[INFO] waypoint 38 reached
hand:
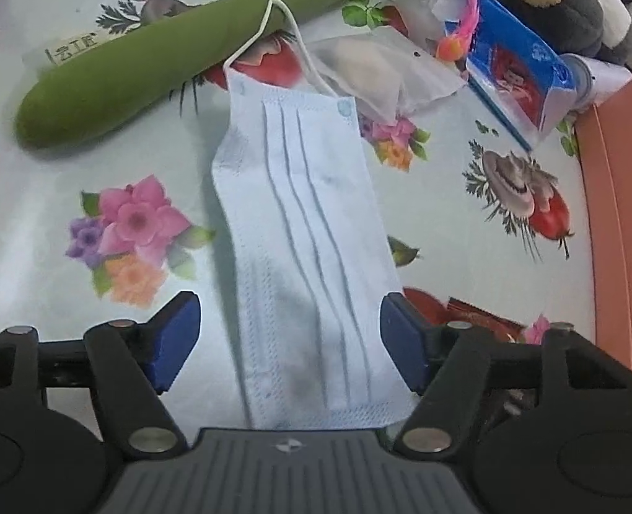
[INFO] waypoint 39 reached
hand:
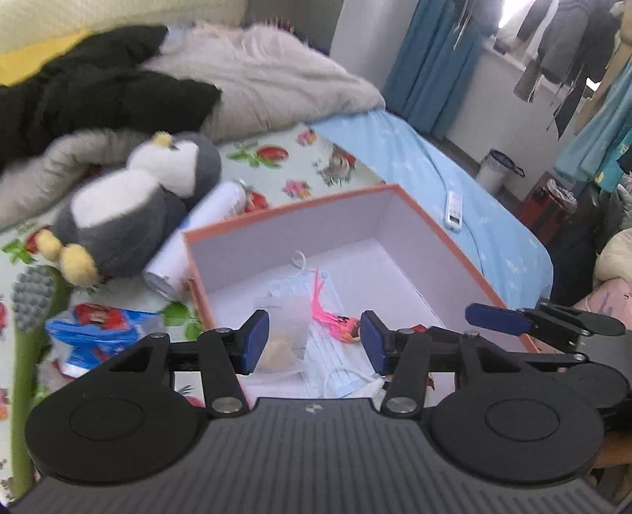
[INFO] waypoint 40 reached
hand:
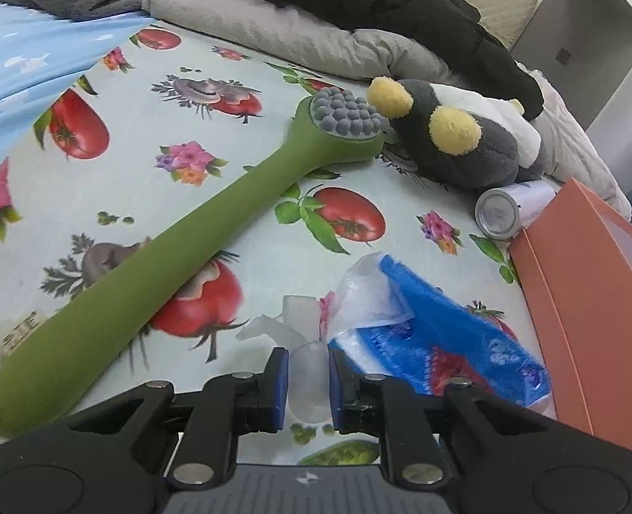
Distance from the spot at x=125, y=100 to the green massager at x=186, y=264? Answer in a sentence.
From the green massager at x=186, y=264 to the spot at x=125, y=100 it is 21.4 cm.
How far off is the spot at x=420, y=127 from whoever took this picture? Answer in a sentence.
The estimated depth of the spot at x=420, y=127 from the camera is 42.6 cm.
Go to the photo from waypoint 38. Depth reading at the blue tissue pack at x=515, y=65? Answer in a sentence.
Relative to the camera, the blue tissue pack at x=515, y=65 sits at a depth of 34.7 cm.
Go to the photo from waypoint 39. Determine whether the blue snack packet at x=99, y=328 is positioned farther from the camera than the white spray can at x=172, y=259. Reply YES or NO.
NO
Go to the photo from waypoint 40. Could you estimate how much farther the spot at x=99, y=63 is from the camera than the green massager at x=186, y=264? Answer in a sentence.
The depth gap between the green massager at x=186, y=264 and the farther spot at x=99, y=63 is 8.8 cm.
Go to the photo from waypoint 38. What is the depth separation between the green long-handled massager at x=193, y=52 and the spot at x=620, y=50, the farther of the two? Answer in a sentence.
The front-to-back separation from the green long-handled massager at x=193, y=52 back to the spot at x=620, y=50 is 25.4 cm.
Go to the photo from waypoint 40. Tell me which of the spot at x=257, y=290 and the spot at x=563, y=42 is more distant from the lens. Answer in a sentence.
Of the spot at x=257, y=290 and the spot at x=563, y=42, the one farther from the camera is the spot at x=563, y=42.
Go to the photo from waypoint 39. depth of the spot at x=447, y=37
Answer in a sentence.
The range from the camera to the spot at x=447, y=37 is 154.7 cm.
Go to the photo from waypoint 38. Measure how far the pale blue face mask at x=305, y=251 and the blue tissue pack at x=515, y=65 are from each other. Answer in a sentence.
In the real scene, the pale blue face mask at x=305, y=251 and the blue tissue pack at x=515, y=65 are separated by 27.3 cm, point to point.
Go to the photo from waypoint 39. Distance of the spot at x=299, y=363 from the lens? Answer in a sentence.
The spot at x=299, y=363 is at a depth of 33.6 cm.
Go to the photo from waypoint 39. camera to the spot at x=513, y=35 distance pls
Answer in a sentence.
The spot at x=513, y=35 is at a depth of 94.0 cm.
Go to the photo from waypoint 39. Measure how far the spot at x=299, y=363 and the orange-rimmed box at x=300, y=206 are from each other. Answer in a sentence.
The real-world distance between the spot at x=299, y=363 and the orange-rimmed box at x=300, y=206 is approximately 18.9 cm.
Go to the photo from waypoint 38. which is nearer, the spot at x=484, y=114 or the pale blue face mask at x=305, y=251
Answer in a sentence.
Measured from the camera, the closer of the spot at x=484, y=114 and the pale blue face mask at x=305, y=251 is the pale blue face mask at x=305, y=251.
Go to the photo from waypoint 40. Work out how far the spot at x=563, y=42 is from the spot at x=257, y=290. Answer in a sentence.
The spot at x=563, y=42 and the spot at x=257, y=290 are 239.7 cm apart.
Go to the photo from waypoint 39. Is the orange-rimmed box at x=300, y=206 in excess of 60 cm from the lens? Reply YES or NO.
NO
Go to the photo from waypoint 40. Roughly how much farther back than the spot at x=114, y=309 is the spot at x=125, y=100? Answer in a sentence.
The front-to-back separation from the spot at x=114, y=309 back to the spot at x=125, y=100 is 14.6 cm.
